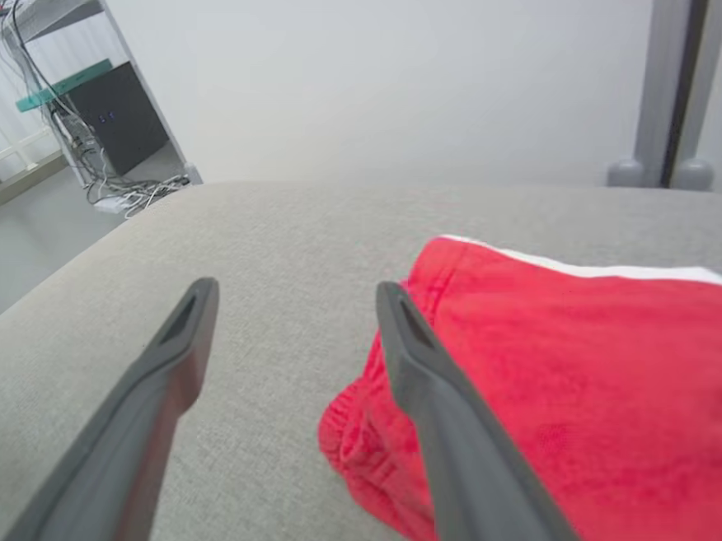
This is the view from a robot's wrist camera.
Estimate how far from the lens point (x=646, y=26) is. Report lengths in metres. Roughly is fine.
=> 0.47 metres
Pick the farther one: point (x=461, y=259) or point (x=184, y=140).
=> point (x=184, y=140)
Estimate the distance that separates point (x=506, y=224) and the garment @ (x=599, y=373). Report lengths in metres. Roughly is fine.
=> 0.18 metres
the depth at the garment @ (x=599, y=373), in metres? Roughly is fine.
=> 0.16 metres
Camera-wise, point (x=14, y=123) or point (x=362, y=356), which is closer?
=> point (x=362, y=356)
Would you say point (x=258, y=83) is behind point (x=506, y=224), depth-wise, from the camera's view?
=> yep
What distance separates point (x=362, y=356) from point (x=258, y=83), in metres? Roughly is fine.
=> 0.71 metres
